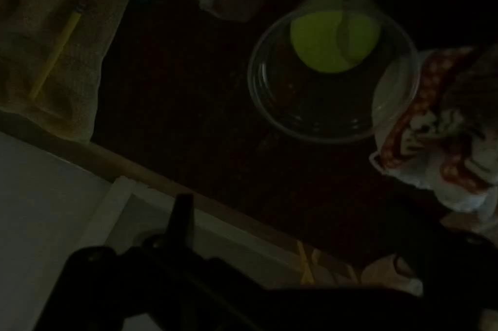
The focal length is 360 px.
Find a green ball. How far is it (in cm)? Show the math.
Location: (331, 45)
Endpoints: (290, 41), (377, 41)
Size in the image = 377 - 290 = 87 px
True size ≈ 7.1 cm
Distance from the camera = focal length × true size / size in the image = 360 × 7.1 / 87 = 29.4 cm
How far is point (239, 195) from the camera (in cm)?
50.6
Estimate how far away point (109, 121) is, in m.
0.457
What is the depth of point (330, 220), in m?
0.493
